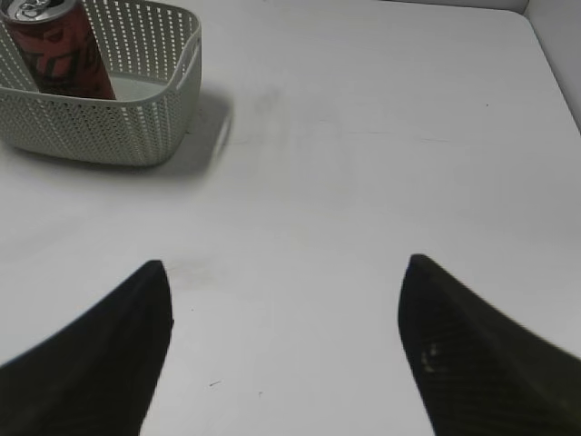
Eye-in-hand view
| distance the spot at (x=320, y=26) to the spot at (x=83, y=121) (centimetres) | 34 |
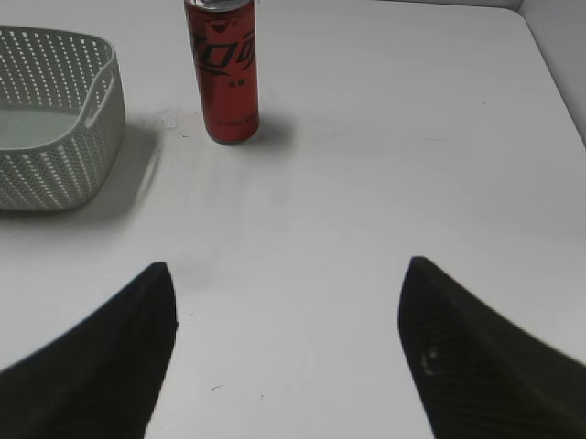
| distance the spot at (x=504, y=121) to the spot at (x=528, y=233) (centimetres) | 14 |
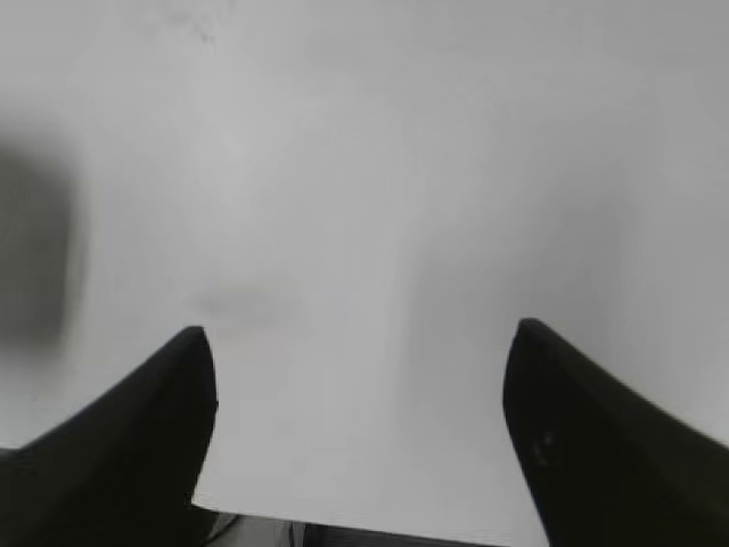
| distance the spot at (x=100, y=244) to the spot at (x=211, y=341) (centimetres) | 9 |
